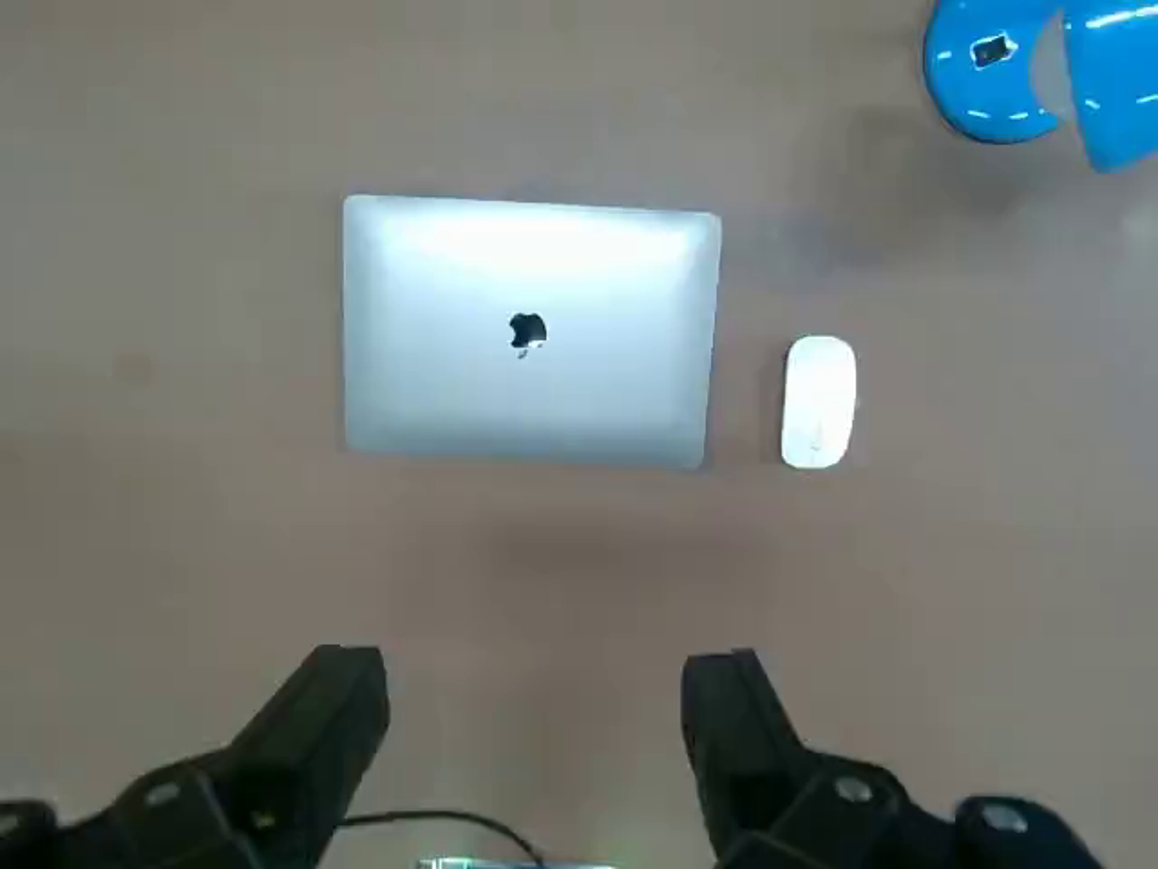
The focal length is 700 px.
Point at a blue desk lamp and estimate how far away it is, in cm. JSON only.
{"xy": [987, 75], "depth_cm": 53.6}
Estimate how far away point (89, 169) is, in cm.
55.5
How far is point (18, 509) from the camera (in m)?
0.61
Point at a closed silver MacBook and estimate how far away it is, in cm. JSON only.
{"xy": [529, 330], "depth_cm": 57.5}
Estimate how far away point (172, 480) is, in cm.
60.4
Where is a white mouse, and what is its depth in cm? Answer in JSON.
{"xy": [818, 404], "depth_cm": 58.5}
